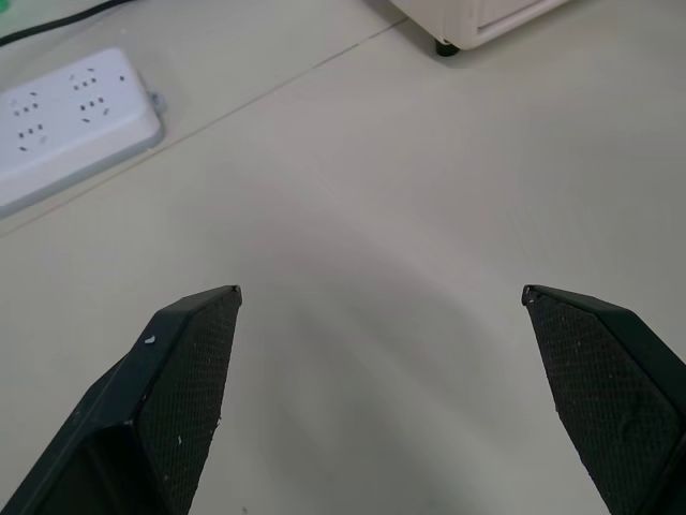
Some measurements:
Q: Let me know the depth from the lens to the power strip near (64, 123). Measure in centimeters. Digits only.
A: 27.3
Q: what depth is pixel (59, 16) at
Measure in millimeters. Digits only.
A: 370
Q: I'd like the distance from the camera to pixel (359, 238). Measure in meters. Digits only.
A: 0.217
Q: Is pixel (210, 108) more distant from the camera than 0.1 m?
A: Yes.
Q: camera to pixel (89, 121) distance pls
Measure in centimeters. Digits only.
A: 27.1
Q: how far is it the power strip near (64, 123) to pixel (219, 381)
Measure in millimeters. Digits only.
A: 268
